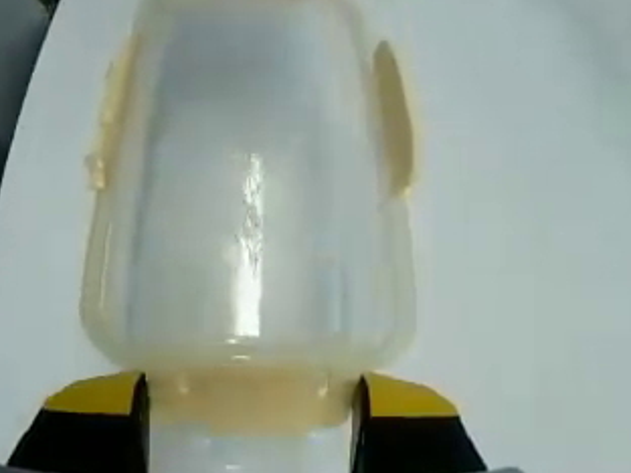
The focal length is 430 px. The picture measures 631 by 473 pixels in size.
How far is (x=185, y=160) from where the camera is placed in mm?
245

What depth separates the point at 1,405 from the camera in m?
0.182

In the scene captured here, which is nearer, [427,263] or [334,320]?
[334,320]

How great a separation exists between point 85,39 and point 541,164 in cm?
38.2

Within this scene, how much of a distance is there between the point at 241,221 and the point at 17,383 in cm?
16.1

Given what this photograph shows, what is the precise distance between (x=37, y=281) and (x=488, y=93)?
0.367 metres

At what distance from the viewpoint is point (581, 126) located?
0.354 m

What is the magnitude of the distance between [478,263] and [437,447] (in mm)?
219

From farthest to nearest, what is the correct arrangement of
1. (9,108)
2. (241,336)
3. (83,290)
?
(9,108) > (83,290) > (241,336)

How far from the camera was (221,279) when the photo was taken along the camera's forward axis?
19.4cm

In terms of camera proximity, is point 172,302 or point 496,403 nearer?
point 172,302

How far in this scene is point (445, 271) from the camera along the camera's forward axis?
0.890 feet

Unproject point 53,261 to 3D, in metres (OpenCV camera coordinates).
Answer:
(-0.150, 0.020, 0.215)

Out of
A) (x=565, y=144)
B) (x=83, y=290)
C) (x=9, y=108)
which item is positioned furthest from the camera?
(x=565, y=144)

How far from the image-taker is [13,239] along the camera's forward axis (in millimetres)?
211

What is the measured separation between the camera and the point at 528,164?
0.319 metres

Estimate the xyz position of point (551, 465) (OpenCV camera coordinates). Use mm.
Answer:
(179, 175, 247)

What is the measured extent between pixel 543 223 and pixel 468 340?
117 millimetres

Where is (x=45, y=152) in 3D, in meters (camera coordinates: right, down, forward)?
(-0.173, -0.050, 0.231)

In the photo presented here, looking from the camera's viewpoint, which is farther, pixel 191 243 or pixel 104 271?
pixel 104 271

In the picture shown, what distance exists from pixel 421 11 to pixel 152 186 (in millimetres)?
291

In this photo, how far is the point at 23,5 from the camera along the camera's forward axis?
24.9 centimetres

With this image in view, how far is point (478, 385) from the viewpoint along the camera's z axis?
0.253 m
